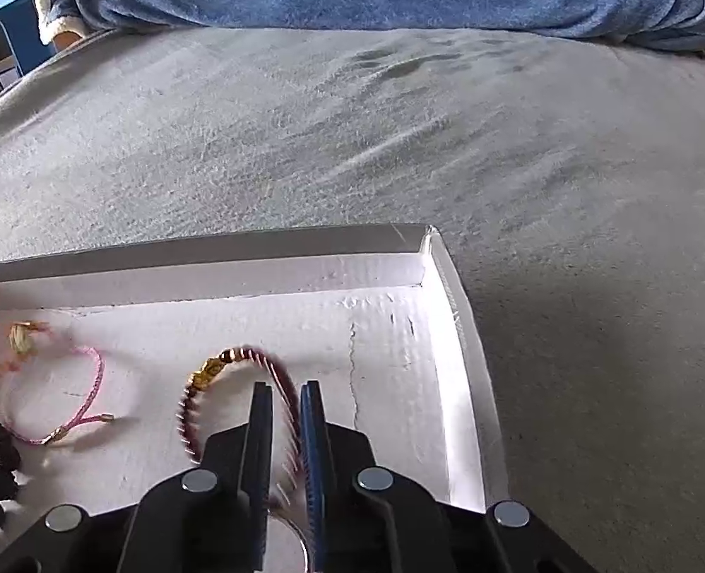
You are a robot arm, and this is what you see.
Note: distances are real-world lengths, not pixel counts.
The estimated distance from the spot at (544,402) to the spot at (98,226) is 0.287 m.
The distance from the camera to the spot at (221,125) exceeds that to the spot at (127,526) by 0.287 m.
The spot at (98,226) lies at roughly 0.263 m from the camera.
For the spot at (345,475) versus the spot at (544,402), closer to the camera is the spot at (345,475).
